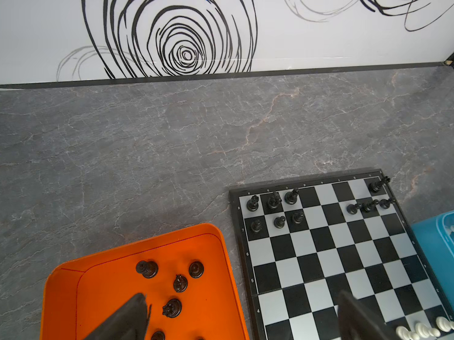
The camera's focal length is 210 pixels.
If the robot shifts sideways to the camera's left, does it go toward or away from the orange tray at [94, 283]?
Toward
Which edge of the photo, left or right, is the orange tray at [94, 283] farther from?
Right
